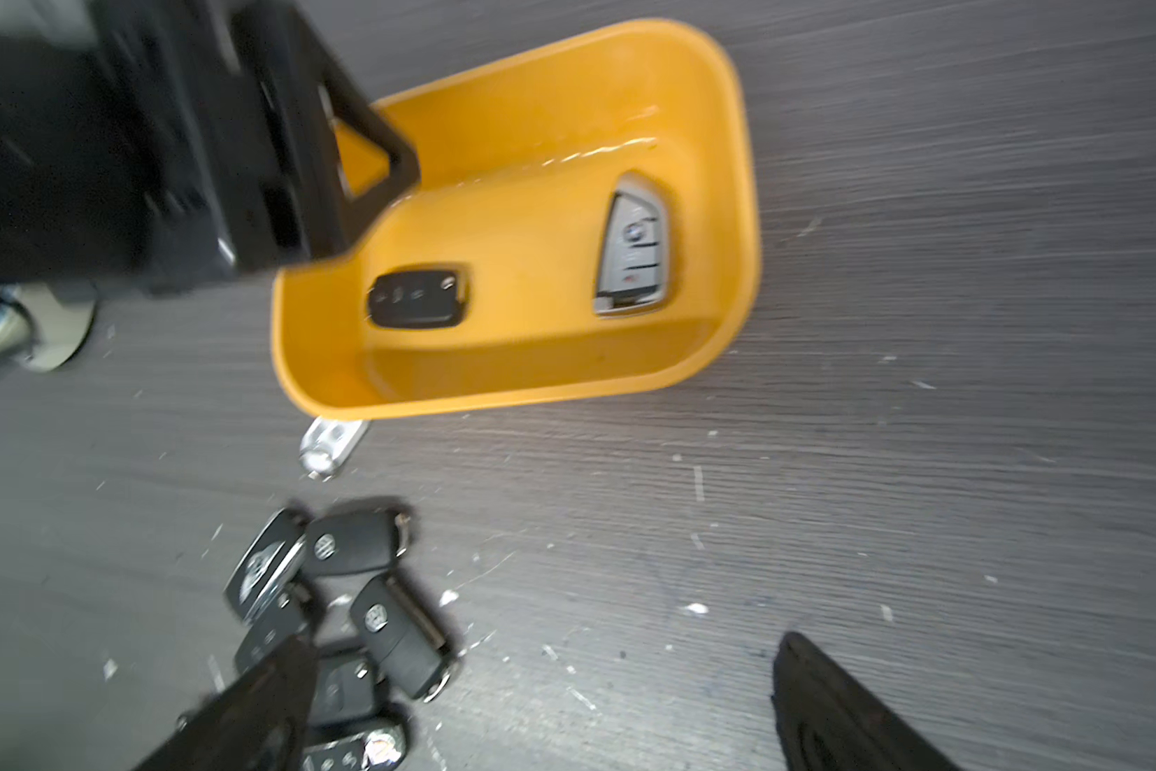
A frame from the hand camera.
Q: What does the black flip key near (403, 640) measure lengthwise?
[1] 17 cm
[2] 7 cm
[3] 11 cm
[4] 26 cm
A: 2
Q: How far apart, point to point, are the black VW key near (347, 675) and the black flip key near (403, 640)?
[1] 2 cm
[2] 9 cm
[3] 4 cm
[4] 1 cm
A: 3
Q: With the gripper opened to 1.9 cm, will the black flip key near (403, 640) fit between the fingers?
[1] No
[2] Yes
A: 1
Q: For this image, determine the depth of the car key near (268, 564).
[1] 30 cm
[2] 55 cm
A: 1
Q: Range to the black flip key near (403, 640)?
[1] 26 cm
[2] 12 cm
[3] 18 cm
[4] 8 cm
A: 1
